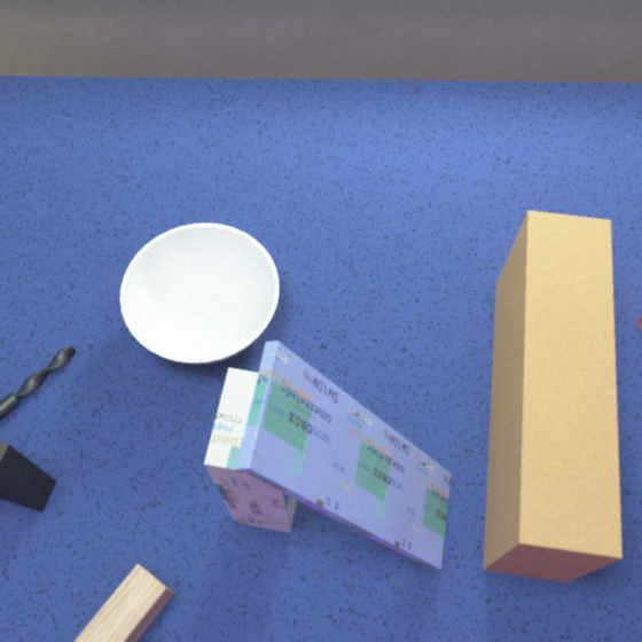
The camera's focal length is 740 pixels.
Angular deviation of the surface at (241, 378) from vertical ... 90 deg
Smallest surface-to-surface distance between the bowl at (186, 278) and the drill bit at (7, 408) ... 59 millimeters
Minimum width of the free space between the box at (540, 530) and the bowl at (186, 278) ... 185 millimeters
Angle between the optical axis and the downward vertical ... 26 deg
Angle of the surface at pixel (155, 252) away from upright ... 20 deg
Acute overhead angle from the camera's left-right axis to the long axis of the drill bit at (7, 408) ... 48 deg
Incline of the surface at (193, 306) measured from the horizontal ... 0 deg
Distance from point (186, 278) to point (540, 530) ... 367 millimeters
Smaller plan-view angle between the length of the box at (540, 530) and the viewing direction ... 8 deg
